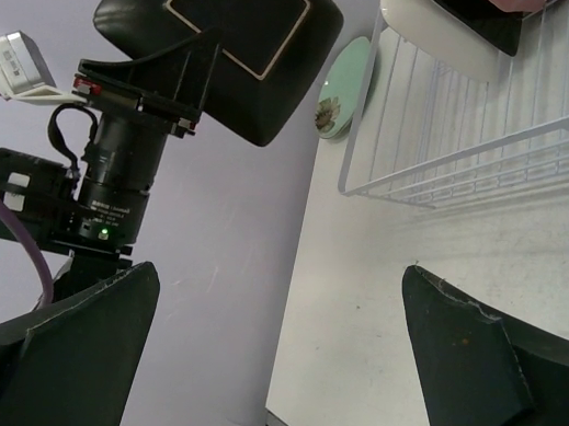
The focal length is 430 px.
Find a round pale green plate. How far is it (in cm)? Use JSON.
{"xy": [339, 93], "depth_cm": 85.0}
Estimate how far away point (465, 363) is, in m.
0.098
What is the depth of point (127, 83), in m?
0.351
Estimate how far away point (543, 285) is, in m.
0.368
